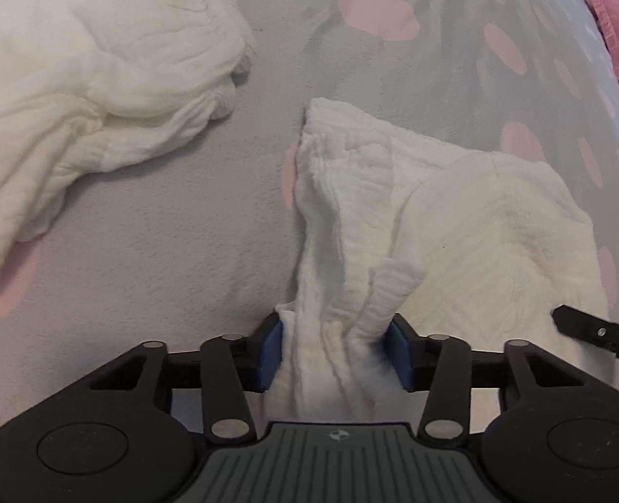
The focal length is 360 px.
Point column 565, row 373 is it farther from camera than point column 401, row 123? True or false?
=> False
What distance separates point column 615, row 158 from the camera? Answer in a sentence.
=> I'd say 40.8cm.
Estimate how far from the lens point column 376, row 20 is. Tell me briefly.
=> Approximately 23.1cm.
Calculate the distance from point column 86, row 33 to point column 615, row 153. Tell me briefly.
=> Estimated: 66.2cm.
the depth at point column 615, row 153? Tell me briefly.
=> Around 41.2cm.
